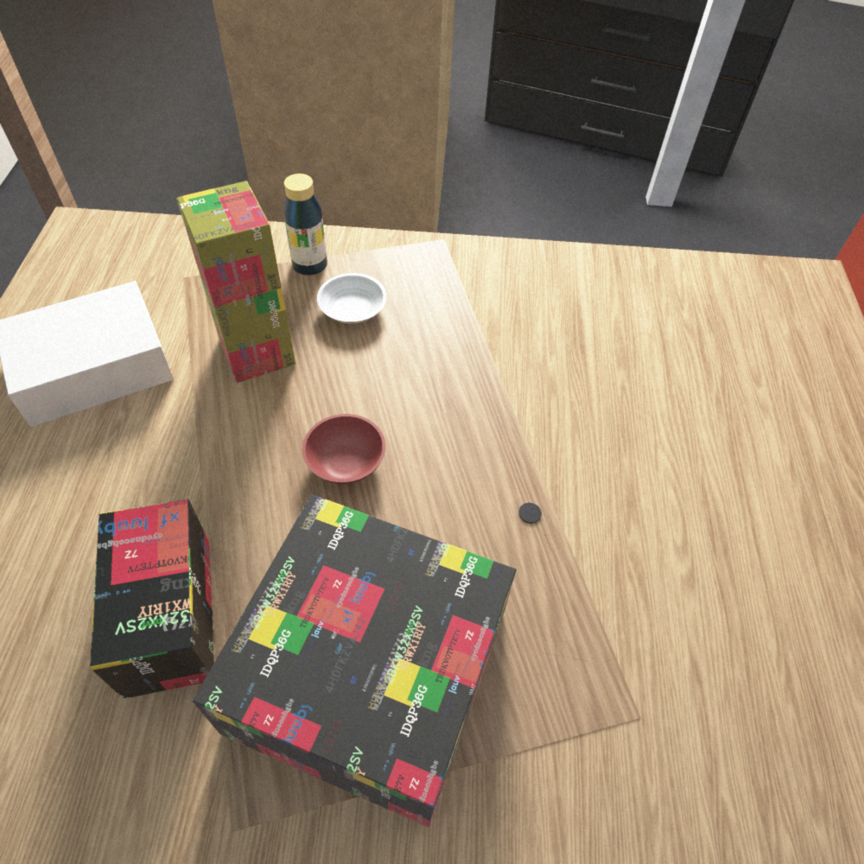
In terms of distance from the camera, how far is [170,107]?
8.194 ft

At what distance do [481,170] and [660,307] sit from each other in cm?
165.8

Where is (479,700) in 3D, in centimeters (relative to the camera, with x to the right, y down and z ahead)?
(3.7, 21.2, 56.8)

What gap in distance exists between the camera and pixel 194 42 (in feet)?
9.078

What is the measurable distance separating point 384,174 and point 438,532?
1.284m

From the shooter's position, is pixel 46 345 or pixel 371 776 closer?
pixel 371 776

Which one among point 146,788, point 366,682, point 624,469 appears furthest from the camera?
point 624,469

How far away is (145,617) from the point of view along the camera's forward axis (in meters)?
0.521

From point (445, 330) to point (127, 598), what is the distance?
1.421 feet

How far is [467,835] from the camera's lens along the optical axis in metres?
0.513

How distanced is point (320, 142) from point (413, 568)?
4.551ft

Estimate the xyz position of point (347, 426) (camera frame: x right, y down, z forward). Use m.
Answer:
(-0.082, -0.005, 0.702)

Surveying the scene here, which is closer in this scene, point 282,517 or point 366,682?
point 366,682

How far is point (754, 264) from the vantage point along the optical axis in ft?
2.904

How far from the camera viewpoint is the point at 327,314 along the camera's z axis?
78.5 centimetres

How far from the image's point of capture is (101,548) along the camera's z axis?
552 millimetres

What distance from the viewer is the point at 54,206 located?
1701 mm

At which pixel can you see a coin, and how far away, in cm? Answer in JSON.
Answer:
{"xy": [530, 512], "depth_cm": 66.6}
